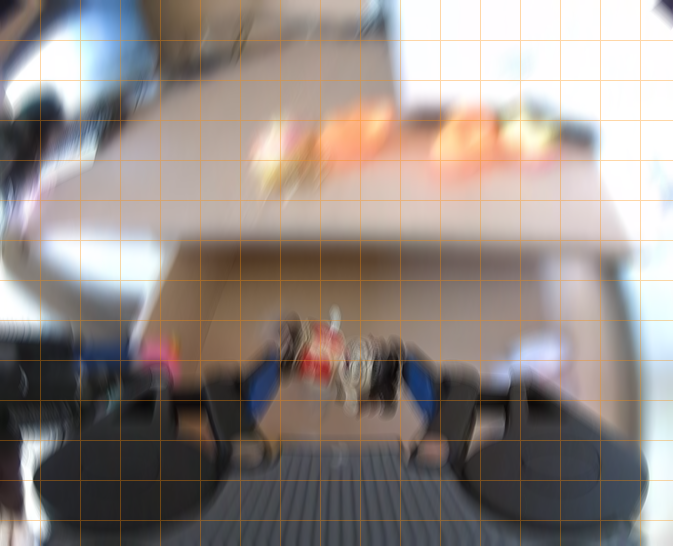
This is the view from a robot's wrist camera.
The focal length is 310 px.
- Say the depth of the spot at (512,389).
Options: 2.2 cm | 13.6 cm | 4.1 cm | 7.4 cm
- 7.4 cm
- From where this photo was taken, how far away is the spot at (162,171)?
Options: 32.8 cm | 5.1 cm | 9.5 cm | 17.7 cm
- 32.8 cm
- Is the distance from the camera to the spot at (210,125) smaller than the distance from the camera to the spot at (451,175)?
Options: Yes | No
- No
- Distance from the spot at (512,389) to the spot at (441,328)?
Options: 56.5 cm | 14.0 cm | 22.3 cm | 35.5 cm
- 22.3 cm
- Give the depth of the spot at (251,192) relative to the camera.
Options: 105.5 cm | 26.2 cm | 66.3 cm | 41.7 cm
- 26.2 cm
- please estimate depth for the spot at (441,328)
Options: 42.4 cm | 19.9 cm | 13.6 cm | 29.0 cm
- 29.0 cm
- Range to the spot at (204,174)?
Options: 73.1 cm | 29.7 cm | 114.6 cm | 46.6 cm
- 29.7 cm
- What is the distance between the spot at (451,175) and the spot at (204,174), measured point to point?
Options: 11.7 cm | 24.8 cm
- 24.8 cm
